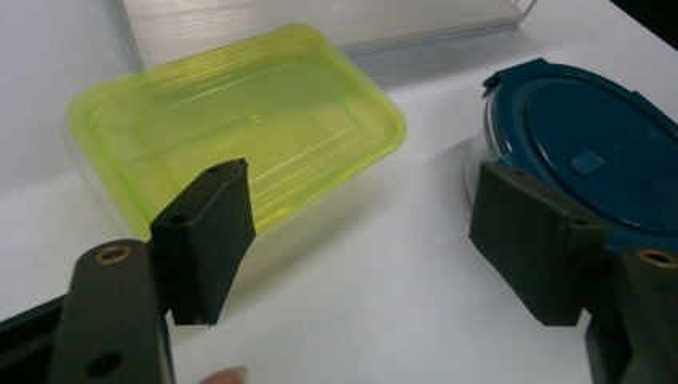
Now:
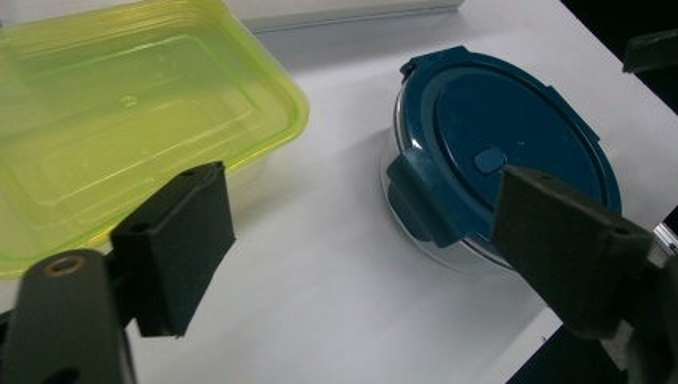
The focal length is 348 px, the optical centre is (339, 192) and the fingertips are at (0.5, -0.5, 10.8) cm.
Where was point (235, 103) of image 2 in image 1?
[340, 119]
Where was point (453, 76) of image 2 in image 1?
[537, 86]
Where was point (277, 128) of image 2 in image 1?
[379, 140]
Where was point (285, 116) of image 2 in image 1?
[383, 129]
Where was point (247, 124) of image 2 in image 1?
[351, 137]
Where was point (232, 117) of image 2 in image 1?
[338, 131]
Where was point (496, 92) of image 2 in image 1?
[582, 99]
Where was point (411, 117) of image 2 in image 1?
[504, 125]
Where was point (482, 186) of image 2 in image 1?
[582, 187]
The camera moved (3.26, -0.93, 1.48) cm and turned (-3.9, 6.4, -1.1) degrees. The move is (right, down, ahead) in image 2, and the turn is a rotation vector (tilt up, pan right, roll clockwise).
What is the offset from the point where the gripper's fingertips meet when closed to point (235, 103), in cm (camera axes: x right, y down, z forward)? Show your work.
Match in image 1: (340, 119)
Lens distortion: small
With the camera's turn undone = (340, 119) rotated by (3.9, -6.4, 1.1) degrees = (302, 93)
Shift in x = 302 − 235 = 67 px
Pixels from centre = 302 − 339 = -37 px
Depth = (focal length × move right − pixels from centre × move ahead) ÷ shift = (348 × 3.26 − (-37) × 1.48) ÷ 67 = (1134.48 − (-54.76)) ÷ 67 = 1189.24 ÷ 67 = 17.7 cm
Right of the camera = (x − centre x) × depth ÷ focal length = (235 − 339) × 17.7 ÷ 348 = -5.3 cm
Down from the camera = (y − centre y) × depth ÷ focal length = (103 − 192) × 17.7 ÷ 348 = -4.5 cm
From the fingertips = (right, down, depth) − fingertips = (-5.3, -4.5, 17.7) − (0.5, -0.5, 10.8) = (-5.8, -4.0, 6.9) cm
Between the fingers? no
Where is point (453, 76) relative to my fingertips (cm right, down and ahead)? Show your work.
Match in image 1: (537, 86)
Lens distortion: small
With the camera's turn undone = (537, 86) rotated by (3.9, -6.4, 1.1) degrees = (494, 70)
Shift in x = 494 − 453 = 41 px
Pixels from centre = 494 − 339 = 155 px
Depth = (focal length × move right − pixels from centre × move ahead) ÷ shift = (348 × 3.26 − 155 × 1.48) ÷ 41 = (1134.48 − 229.4) ÷ 41 = 905.08 ÷ 41 = 22.1 cm
Right of the camera = (x − centre x) × depth ÷ focal length = (453 − 339) × 22.1 ÷ 348 = 7.2 cm
Down from the camera = (y − centre y) × depth ÷ focal length = (76 − 192) × 22.1 ÷ 348 = -7.4 cm
From the fingertips = (right, down, depth) − fingertips = (7.2, -7.4, 22.1) − (0.5, -0.5, 10.8) = (6.7, -6.9, 11.3) cm
Between the fingers? no
